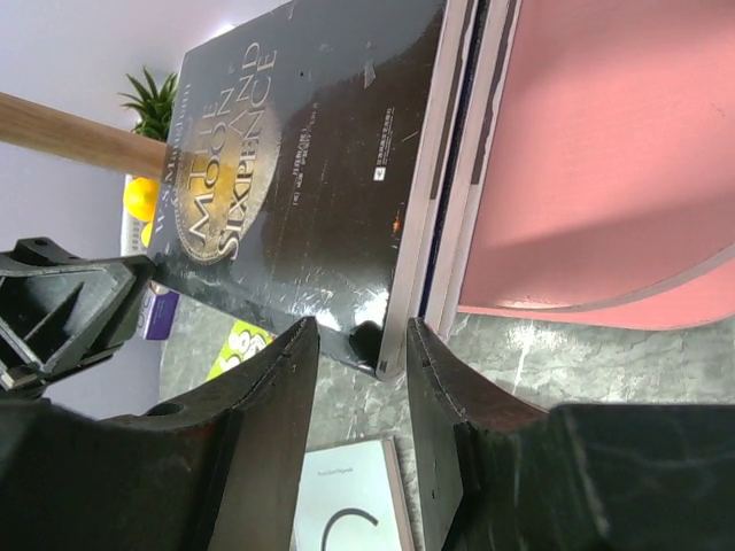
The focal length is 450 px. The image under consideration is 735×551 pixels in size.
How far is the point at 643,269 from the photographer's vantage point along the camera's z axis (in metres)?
0.130

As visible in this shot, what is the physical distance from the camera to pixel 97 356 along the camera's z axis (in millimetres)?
299

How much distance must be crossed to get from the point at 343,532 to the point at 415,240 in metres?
0.389

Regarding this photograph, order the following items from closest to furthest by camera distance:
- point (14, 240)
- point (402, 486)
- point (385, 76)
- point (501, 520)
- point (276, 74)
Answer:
point (501, 520), point (385, 76), point (276, 74), point (402, 486), point (14, 240)

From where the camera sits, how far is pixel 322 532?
450 millimetres

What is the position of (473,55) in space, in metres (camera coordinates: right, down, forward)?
(0.031, -0.069, 0.143)

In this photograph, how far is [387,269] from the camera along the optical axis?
0.477 ft

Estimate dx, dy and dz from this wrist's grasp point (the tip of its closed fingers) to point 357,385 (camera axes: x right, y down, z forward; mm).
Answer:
(-14, 98, 320)

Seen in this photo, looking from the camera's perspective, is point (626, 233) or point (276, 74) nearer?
point (626, 233)

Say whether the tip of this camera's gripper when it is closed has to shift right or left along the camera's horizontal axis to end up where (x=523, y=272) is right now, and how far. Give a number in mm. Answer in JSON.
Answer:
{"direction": "right", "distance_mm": 56}

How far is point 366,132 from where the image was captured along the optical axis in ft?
0.526

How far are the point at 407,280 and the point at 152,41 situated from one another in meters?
0.593

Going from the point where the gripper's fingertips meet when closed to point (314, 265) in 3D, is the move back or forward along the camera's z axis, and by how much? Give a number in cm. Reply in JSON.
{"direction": "forward", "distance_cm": 2.2}

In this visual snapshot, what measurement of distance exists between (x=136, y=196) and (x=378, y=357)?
0.609 meters

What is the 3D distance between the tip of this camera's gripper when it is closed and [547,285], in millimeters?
64

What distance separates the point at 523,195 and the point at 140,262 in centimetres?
22.7

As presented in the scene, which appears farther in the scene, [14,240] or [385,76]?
[14,240]

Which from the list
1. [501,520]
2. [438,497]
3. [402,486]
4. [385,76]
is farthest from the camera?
[402,486]

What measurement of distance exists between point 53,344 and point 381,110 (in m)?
0.248

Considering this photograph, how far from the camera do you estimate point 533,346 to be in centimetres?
34.8

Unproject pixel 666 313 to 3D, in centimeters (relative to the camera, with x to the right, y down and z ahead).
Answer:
(17.3, 2.4, 26.6)

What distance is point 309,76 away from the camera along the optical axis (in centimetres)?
18.9

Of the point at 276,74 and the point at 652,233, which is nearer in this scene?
the point at 652,233

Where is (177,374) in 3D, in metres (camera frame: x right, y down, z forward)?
(-0.338, 0.173, 0.761)

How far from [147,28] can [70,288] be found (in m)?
0.424

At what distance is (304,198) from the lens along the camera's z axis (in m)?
0.181

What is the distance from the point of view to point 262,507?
0.083m
